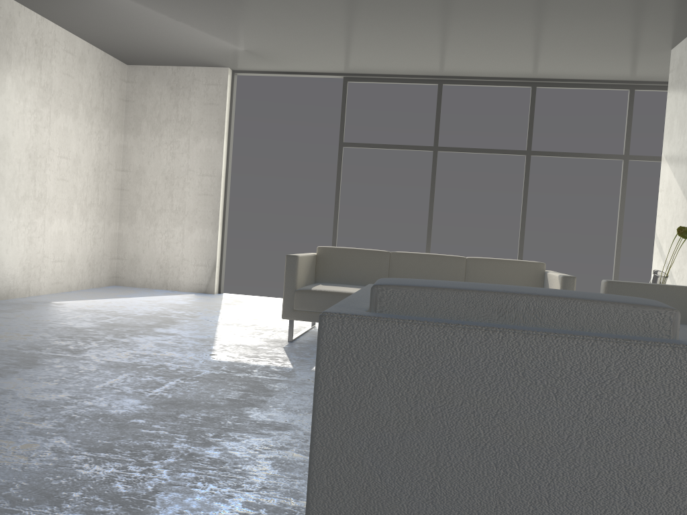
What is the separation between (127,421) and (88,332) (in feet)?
6.21

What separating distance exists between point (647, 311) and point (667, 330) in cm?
5

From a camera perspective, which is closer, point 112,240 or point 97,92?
point 97,92

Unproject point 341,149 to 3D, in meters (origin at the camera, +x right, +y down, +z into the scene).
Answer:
(-0.02, -1.18, 6.50)

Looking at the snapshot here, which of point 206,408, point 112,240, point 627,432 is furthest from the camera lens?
point 112,240

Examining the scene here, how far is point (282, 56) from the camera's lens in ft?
19.6

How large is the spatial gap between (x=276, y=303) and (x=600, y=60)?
386 cm

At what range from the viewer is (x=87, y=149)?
239 inches

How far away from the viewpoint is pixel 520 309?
113 cm

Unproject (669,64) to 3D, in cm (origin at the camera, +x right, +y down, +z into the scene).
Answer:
(294, -175, 537)

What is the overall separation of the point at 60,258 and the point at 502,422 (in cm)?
561

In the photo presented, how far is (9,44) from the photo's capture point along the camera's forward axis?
4902 millimetres

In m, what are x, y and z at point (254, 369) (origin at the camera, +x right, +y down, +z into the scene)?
(-0.47, 0.60, 3.16)

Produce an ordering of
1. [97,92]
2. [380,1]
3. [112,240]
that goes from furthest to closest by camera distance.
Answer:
[112,240]
[97,92]
[380,1]

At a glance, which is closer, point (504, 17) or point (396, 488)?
point (396, 488)

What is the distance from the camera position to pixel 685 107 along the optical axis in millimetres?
4619

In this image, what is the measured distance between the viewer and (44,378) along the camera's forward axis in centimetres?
271

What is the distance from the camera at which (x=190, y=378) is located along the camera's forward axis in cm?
289

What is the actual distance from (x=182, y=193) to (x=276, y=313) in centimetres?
209

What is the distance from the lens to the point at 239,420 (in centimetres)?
231

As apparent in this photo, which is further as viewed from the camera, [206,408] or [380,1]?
[380,1]

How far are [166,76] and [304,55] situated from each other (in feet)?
5.78

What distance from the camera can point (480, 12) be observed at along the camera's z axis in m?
4.49
